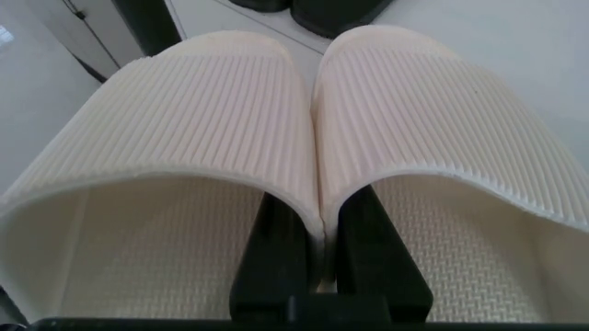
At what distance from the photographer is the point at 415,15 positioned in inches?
13.78

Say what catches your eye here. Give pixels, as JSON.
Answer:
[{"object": "cream ribbed slippers", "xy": [304, 129]}]

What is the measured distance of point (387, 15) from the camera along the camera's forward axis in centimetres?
36.4
